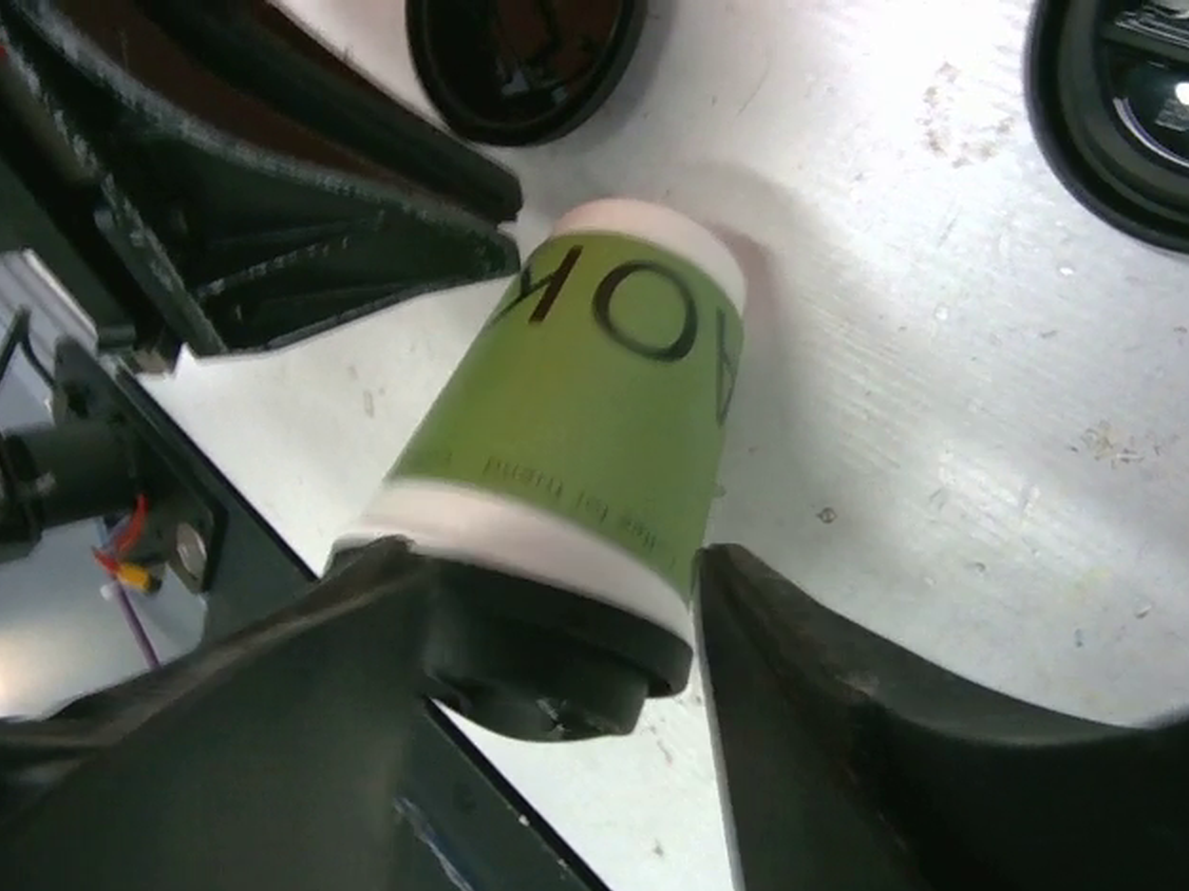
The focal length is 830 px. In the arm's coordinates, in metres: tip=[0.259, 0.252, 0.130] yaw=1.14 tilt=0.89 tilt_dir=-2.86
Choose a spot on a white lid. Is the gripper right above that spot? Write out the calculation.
White lid: at (639, 219)
Spot straight below the gripper: (649, 515)
Gap right in the image ≈ -0.035 m
Gap up in the image ≈ 0.061 m
Image right, in the arm's axes = (cos(yaw), sin(yaw)) = (cos(1.14), sin(1.14)) = (0.418, 0.909)
Image up, in the arm's axes = (-sin(yaw), cos(yaw)) = (-0.909, 0.418)
Move = gap right × image right + gap up × image up = -0.035 × (0.418, 0.909) + 0.061 × (-0.909, 0.418) = (-0.070, -0.006) m
Target = tip + move = (0.259, 0.252) + (-0.070, -0.006) = (0.189, 0.246) m
Length of the move = √((-0.070)² + (-0.006)²) = 0.070 m
Lined up (within 0.02 m)? 0.070 ≥ 0.02, so no
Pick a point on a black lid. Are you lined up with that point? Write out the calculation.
Black lid: at (523, 61)
Spot straight below the gripper: (649, 515)
Gap right in the image ≈ -0.106 m
Gap up in the image ≈ 0.114 m
Image right, in the arm's axes = (cos(yaw), sin(yaw)) = (cos(1.14), sin(1.14)) = (0.418, 0.909)
Image up, in the arm's axes = (-sin(yaw), cos(yaw)) = (-0.909, 0.418)
Move = gap right × image right + gap up × image up = -0.106 × (0.418, 0.909) + 0.114 × (-0.909, 0.418) = (-0.148, -0.049) m
Target = tip + move = (0.259, 0.252) + (-0.148, -0.049) = (0.111, 0.203) m
Length of the move = √((-0.148)² + (-0.049)²) = 0.156 m
Lined up (within 0.02 m)? 0.156 ≥ 0.02, so no
